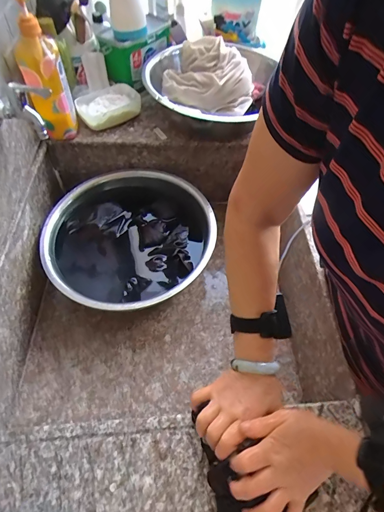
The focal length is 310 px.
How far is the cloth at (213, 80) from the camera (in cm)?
69.2
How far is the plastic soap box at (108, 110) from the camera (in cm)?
75.0
